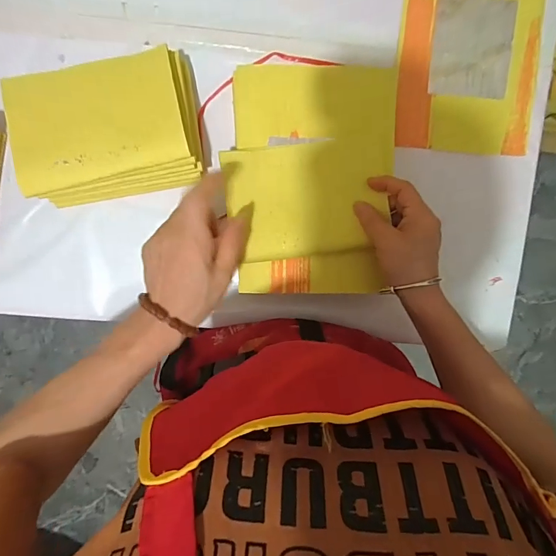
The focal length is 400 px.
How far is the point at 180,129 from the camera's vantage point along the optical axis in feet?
1.18

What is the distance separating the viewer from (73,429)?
30.0 cm

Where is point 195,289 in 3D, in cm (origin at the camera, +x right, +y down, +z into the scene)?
(-6.6, 0.9, 31.6)

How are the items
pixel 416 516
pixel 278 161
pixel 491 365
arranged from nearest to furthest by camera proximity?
pixel 416 516, pixel 491 365, pixel 278 161

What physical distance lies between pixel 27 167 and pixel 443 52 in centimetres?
44.3

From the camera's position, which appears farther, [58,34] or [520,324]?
[520,324]

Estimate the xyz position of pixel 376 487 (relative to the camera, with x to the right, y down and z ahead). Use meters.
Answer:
(0.048, 0.102, 0.195)

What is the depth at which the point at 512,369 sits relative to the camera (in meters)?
1.48

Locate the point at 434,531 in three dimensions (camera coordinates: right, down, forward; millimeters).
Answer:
(70, 113, 179)

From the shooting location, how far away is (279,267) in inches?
16.37

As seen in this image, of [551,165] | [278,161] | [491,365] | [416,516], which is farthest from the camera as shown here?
[551,165]

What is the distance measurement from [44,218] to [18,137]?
0.11 m

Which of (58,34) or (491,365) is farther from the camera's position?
(58,34)

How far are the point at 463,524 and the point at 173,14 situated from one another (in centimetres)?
50.2

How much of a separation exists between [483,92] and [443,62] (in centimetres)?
5.7

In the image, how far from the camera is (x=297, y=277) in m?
0.42

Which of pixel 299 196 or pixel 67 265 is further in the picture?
pixel 67 265

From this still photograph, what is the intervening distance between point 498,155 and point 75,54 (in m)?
0.48

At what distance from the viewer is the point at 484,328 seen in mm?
478

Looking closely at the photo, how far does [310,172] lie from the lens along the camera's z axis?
1.313 feet

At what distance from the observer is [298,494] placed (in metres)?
0.19

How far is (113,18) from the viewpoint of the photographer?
0.42m

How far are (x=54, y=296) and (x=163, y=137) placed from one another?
0.23 m
